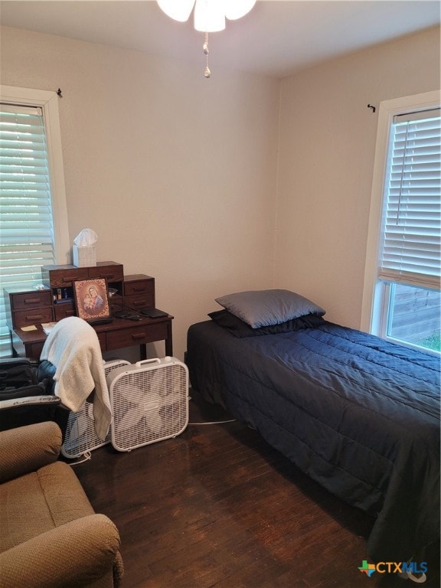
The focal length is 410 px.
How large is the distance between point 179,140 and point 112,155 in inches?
21.3

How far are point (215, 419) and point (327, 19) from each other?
2.56 meters

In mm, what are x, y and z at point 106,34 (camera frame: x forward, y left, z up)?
(2500, 692, 1567)

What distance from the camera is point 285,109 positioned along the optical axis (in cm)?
347

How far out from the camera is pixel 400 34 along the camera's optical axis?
245 cm

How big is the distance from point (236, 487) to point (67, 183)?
6.99 ft

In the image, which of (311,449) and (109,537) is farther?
(311,449)

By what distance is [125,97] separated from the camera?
282 cm

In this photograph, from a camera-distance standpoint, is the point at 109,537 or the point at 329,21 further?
the point at 329,21

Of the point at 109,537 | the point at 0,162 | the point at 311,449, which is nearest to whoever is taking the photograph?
the point at 109,537

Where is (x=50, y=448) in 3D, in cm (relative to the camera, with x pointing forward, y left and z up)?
(169, 70, -63)

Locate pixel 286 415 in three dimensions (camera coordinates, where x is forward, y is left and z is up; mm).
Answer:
(2275, -364, -668)

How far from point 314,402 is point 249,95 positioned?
2493 mm

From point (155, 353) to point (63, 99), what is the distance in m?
1.88

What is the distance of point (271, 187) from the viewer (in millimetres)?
3615

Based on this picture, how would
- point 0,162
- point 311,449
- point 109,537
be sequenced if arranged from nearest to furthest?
1. point 109,537
2. point 311,449
3. point 0,162

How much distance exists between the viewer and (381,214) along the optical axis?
2.78 m

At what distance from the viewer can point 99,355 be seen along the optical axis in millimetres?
1964

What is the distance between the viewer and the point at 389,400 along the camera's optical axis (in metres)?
1.92

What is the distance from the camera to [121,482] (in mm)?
2260

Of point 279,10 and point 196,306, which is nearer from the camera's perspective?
point 279,10

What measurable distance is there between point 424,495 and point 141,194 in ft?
8.08

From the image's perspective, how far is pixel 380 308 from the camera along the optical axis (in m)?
2.92
